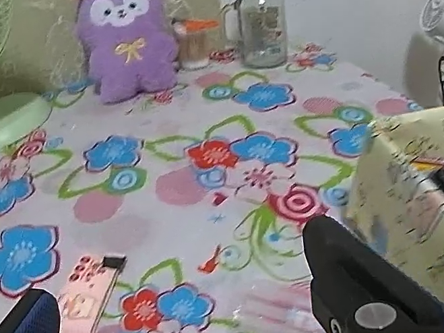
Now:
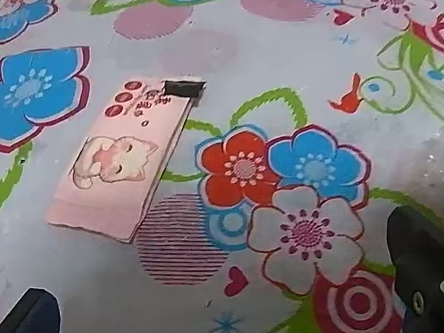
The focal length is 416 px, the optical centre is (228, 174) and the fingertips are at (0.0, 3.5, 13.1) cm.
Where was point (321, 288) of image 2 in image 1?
out of view
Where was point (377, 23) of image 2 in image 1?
[243, 201]
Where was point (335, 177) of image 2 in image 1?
[193, 313]
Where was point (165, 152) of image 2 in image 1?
[102, 302]
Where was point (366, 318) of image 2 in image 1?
out of view
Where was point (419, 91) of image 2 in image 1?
[255, 254]
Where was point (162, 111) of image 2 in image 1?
[101, 278]
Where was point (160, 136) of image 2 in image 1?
[99, 293]
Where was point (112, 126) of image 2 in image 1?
[73, 287]
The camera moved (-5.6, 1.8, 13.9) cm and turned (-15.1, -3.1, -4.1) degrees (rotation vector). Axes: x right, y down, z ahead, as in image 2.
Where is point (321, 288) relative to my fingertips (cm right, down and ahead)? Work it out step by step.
In image 1: out of view, so can't triangulate
Estimated depth ≈ 12.9 cm
Right of the camera ≈ 3.0 cm
Down from the camera ≈ 3.7 cm
From the fingertips = (right, down, depth) − fingertips = (3.0, 3.7, 12.9) − (0.0, 3.5, 13.1) = (3.0, 0.2, -0.2) cm
Between the fingers? maybe
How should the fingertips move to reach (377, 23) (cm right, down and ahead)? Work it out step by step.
In image 1: (243, 201)
Lens distortion: too large to triangulate
Estimated depth ≈ 23.1 cm
Right of the camera ≈ 9.1 cm
Down from the camera ≈ -9.2 cm
From the fingertips = (right, down, depth) − fingertips = (9.1, -9.2, 23.1) − (0.0, 3.5, 13.1) = (9.1, -12.7, 10.0) cm
Between the fingers? no
